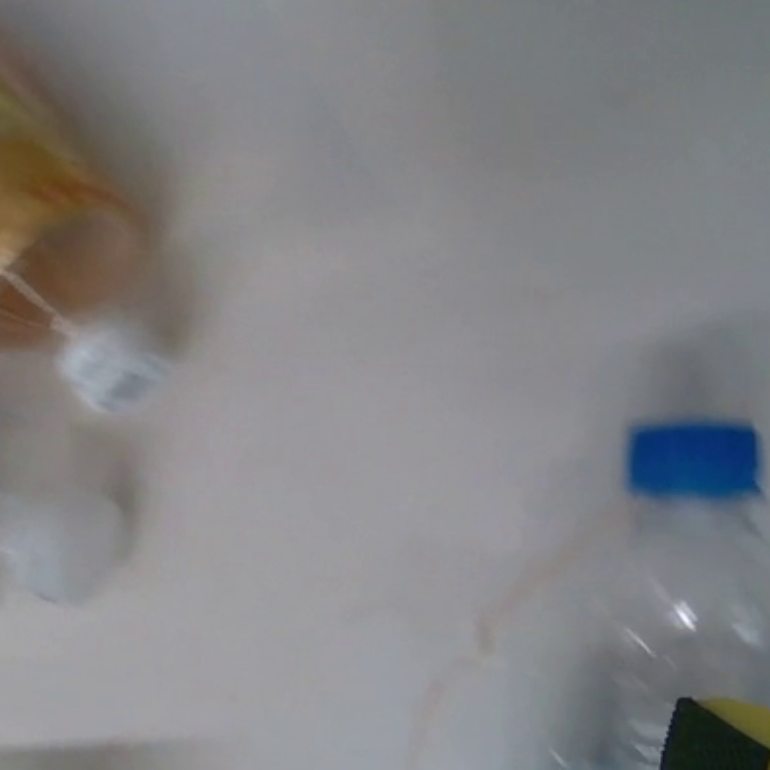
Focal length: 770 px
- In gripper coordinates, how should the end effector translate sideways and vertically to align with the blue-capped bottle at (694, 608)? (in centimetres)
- Right: 11.3 centimeters; down: 6.1 centimeters
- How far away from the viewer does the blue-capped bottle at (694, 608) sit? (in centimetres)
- 21.2 centimeters
